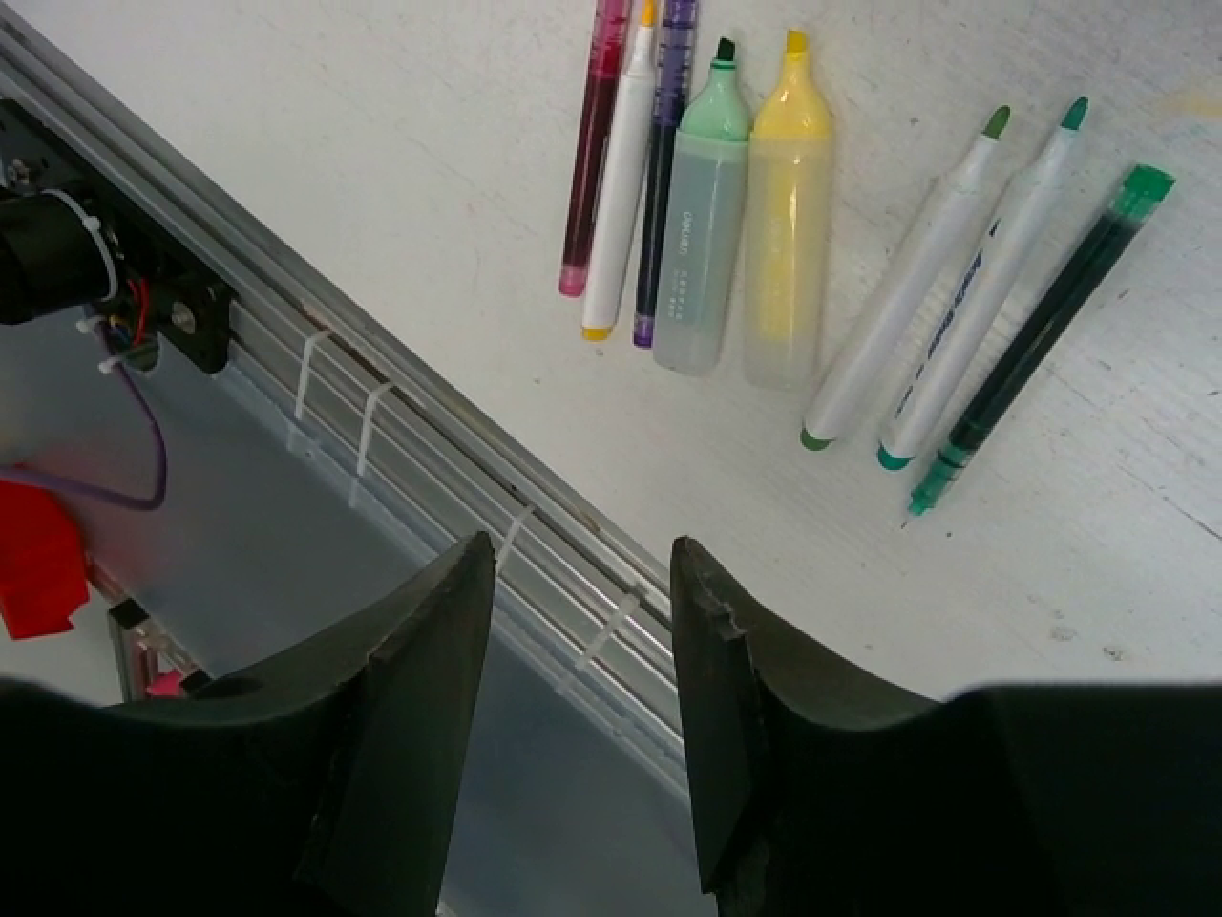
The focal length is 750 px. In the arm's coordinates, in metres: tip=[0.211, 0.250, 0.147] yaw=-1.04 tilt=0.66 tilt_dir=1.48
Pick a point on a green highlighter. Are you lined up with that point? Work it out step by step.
Green highlighter: pixel (715, 128)
Where the gripper would land if lowered straight down: (796, 362)
Error right in the picture ≈ -0.032 m
Error up in the picture ≈ 0.068 m
Picture right, in the arm's axes = (cos(yaw), sin(yaw)) = (cos(-1.04), sin(-1.04)) = (0.506, -0.862)
Picture up, in the arm's axes = (-sin(yaw), cos(yaw)) = (0.862, 0.506)
Move = error right · picture right + error up · picture up = -0.032 · (0.506, -0.862) + 0.068 · (0.862, 0.506) = (0.042, 0.062) m
Target = tip + move = (0.211, 0.250) + (0.042, 0.062) = (0.253, 0.312) m
Length of the move = √(0.042² + 0.062²) = 0.075 m
Lined up (within 0.02 m)? 0.075 ≥ 0.02, so no
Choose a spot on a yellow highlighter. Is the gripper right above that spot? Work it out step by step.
Yellow highlighter: pixel (791, 134)
Where the gripper would land if lowered straight down: (796, 362)
Error right in the picture ≈ -0.009 m
Error up in the picture ≈ 0.067 m
Picture right, in the arm's axes = (cos(yaw), sin(yaw)) = (cos(-1.04), sin(-1.04)) = (0.506, -0.862)
Picture up, in the arm's axes = (-sin(yaw), cos(yaw)) = (0.862, 0.506)
Move = error right · picture right + error up · picture up = -0.009 · (0.506, -0.862) + 0.067 · (0.862, 0.506) = (0.053, 0.042) m
Target = tip + move = (0.211, 0.250) + (0.053, 0.042) = (0.264, 0.292) m
Length of the move = √(0.053² + 0.042²) = 0.068 m
Lined up (within 0.02 m)? 0.068 ≥ 0.02, so no
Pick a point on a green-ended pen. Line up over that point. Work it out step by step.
Green-ended pen: pixel (1148, 186)
Where the gripper would land if lowered straight down: (796, 362)
Error right in the picture ≈ 0.078 m
Error up in the picture ≈ 0.061 m
Picture right, in the arm's axes = (cos(yaw), sin(yaw)) = (cos(-1.04), sin(-1.04)) = (0.506, -0.862)
Picture up, in the arm's axes = (-sin(yaw), cos(yaw)) = (0.862, 0.506)
Move = error right · picture right + error up · picture up = 0.078 · (0.506, -0.862) + 0.061 · (0.862, 0.506) = (0.092, -0.036) m
Target = tip + move = (0.211, 0.250) + (0.092, -0.036) = (0.303, 0.214) m
Length of the move = √(0.092² + (-0.036)²) = 0.099 m
Lined up before moving (within 0.02 m)? 0.099 ≥ 0.02, so no
